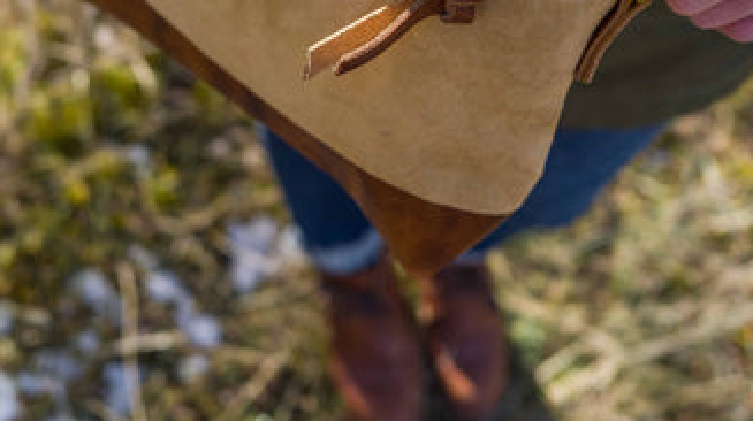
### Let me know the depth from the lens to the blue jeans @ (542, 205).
That's 988 mm.

